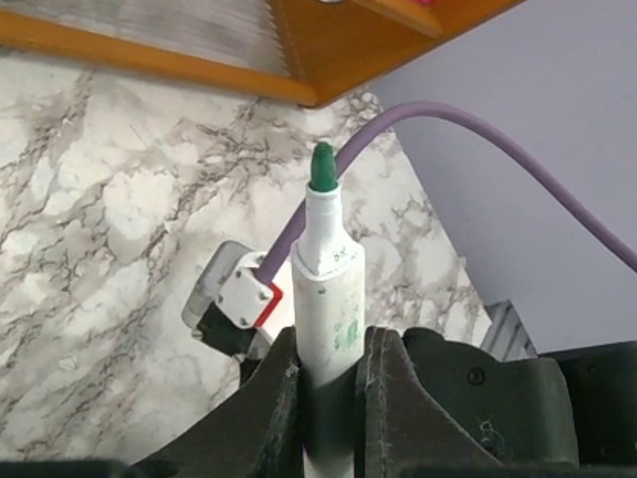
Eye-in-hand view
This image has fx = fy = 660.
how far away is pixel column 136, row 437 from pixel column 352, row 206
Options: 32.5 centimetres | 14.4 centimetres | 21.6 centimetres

32.5 centimetres

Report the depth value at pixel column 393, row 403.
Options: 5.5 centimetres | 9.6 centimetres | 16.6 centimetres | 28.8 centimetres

9.6 centimetres

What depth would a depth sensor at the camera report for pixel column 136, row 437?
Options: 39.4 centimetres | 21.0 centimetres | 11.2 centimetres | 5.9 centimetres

39.4 centimetres

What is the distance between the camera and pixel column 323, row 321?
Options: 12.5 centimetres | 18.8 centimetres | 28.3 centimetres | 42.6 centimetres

12.5 centimetres

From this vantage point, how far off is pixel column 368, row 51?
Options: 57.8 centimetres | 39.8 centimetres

57.8 centimetres

